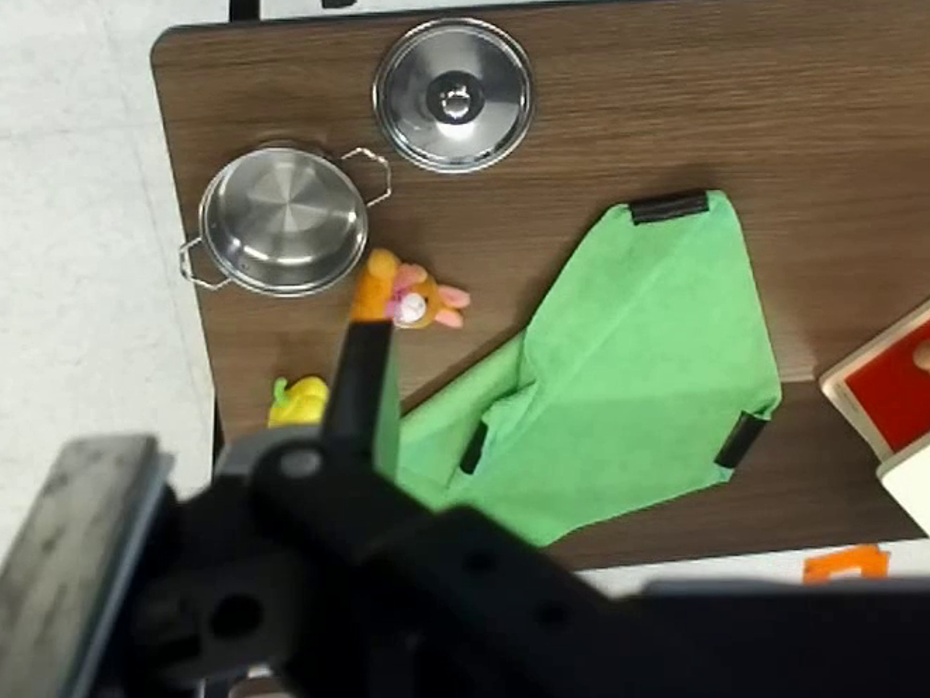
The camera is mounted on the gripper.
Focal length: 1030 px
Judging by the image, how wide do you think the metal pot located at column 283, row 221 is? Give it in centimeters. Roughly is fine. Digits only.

11

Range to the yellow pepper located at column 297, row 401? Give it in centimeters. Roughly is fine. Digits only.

73

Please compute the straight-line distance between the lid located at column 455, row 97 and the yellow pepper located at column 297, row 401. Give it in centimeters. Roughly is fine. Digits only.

24

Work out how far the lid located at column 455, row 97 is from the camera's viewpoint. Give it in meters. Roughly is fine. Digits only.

0.65

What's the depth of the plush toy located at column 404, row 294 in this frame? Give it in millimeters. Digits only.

693

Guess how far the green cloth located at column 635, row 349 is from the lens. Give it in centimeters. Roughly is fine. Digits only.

75

